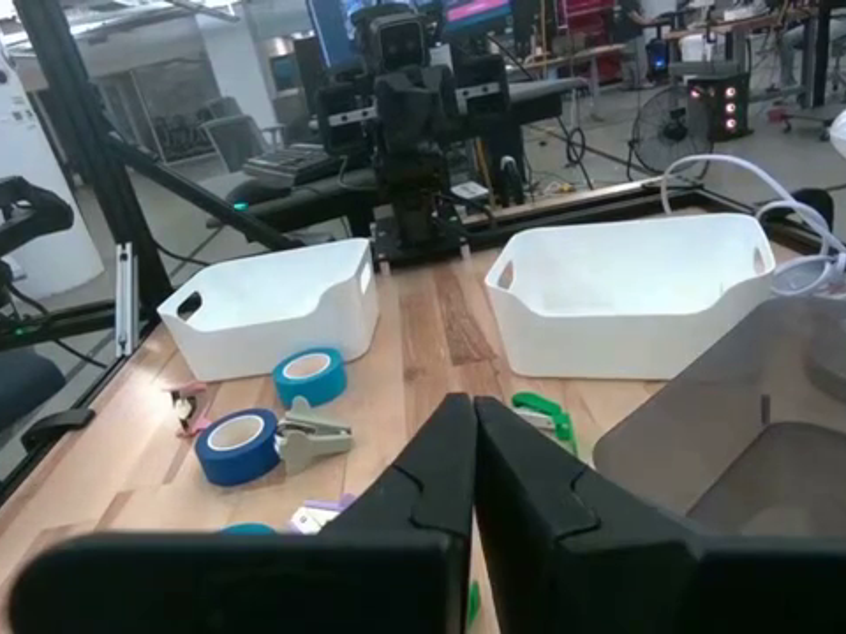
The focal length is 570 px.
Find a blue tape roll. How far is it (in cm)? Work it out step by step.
Pixel: (235, 448)
Edges: (199, 461), (274, 436)
Size in pixels = √((274 − 199)² + (461 − 436)²) = 79 px
True size ≈ 5.4 cm
Depth = focal length × true size / size in pixels = 570 × 5.4 / 79 = 39.0 cm
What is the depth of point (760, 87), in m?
4.787
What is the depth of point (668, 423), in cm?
27.6
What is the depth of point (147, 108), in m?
3.988
